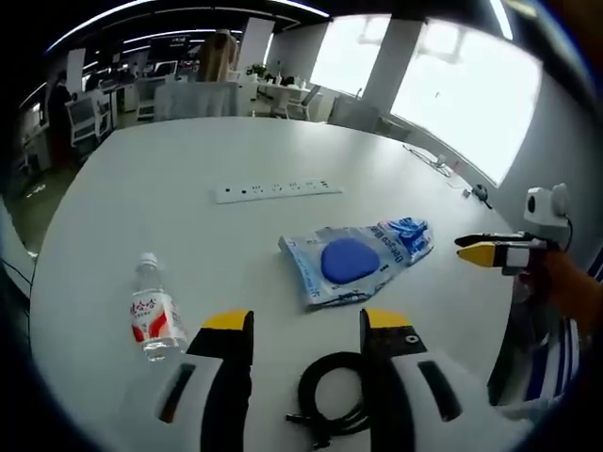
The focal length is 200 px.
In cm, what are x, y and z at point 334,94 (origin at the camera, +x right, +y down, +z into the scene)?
(51.0, -235.4, 303.2)

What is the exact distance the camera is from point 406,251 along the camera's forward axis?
0.331 m

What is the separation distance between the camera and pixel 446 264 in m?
0.380

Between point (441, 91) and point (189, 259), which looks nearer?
point (189, 259)

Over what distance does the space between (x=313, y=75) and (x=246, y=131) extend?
13.320 feet

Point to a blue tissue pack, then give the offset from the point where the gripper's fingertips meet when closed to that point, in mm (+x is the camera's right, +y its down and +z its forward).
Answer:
(404,231), offset (207, -35, 255)

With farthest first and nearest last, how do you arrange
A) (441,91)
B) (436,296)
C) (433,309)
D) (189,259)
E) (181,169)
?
(441,91)
(181,169)
(436,296)
(433,309)
(189,259)

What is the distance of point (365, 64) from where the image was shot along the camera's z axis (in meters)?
2.400

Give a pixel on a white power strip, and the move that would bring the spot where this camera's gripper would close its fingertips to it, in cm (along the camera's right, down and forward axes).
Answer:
[273,190], offset (-6.7, -12.0, 28.1)

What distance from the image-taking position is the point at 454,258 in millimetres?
407

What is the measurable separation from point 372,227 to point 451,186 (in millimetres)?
944

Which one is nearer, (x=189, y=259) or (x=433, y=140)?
(x=189, y=259)

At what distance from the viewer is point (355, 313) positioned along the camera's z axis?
0.815 ft

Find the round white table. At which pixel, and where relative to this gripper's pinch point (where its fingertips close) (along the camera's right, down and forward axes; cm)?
(170, 160), offset (-34.5, -21.1, 27.3)

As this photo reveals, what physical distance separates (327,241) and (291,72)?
5.418 meters

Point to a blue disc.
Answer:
(349, 263)

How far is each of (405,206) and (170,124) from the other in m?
0.905

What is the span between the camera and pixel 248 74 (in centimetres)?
256.9

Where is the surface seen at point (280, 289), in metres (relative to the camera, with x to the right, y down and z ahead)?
(-0.035, 0.086, 0.249)

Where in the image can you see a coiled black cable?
(330,395)

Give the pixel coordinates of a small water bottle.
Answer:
(154, 311)

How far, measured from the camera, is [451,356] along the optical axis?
208 millimetres

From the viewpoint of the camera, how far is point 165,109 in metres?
0.625
